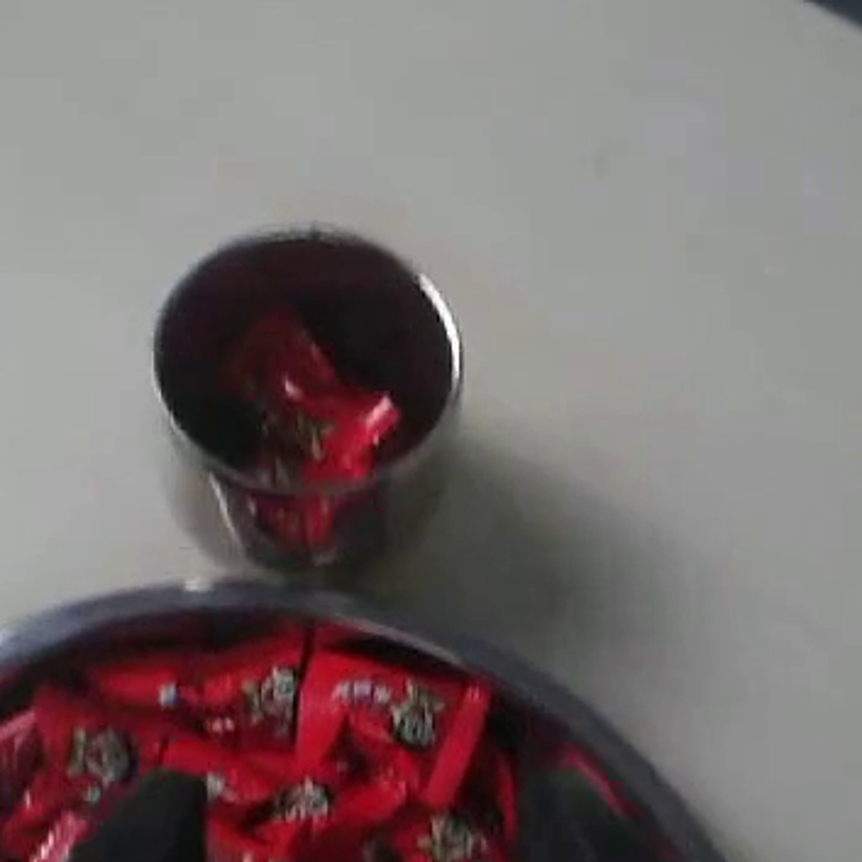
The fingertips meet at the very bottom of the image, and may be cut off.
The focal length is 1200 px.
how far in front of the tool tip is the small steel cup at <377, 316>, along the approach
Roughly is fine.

0.18 metres

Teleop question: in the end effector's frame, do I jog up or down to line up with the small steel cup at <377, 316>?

up

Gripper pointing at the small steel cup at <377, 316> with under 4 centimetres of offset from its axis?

yes

